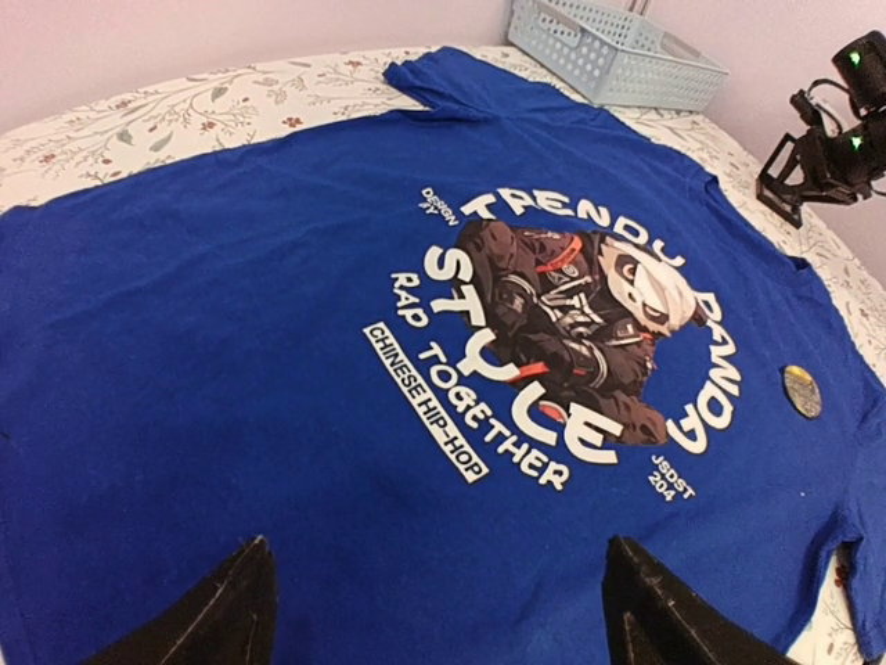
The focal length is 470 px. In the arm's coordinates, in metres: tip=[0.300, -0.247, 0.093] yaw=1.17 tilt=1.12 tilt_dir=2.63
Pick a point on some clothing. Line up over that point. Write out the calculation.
Clothing: at (302, 340)
Where the gripper would land: (392, 597)
Offset right in the image ≈ -0.049 m
Offset up in the image ≈ 0.116 m
Image right, in the arm's axes = (cos(yaw), sin(yaw)) = (cos(1.17), sin(1.17)) = (0.390, 0.921)
Image up, in the arm's axes = (-sin(yaw), cos(yaw)) = (-0.921, 0.390)
Move = offset right × image right + offset up × image up = -0.049 × (0.390, 0.921) + 0.116 × (-0.921, 0.390) = (-0.126, 0.000) m
Goal = tip + move = (0.300, -0.247) + (-0.126, 0.000) = (0.174, -0.247) m
Distance to move = √((-0.126)² + 0.000²) = 0.126 m
Lined up before moving (within 0.02 m)? 0.126 ≥ 0.02, so no
